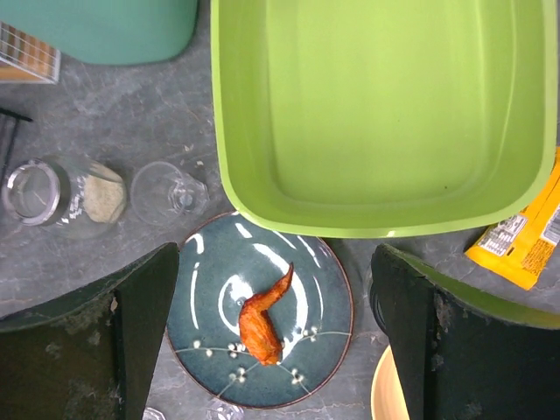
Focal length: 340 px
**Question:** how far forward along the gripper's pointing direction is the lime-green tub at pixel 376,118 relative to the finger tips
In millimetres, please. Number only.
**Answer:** 225

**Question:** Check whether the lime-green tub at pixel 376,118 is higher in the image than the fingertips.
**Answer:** Yes

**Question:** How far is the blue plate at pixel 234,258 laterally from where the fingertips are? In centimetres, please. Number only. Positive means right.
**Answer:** -4.6

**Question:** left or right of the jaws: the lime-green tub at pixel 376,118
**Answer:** right

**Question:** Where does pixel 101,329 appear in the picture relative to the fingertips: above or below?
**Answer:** Below

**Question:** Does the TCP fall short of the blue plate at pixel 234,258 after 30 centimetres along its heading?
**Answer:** No

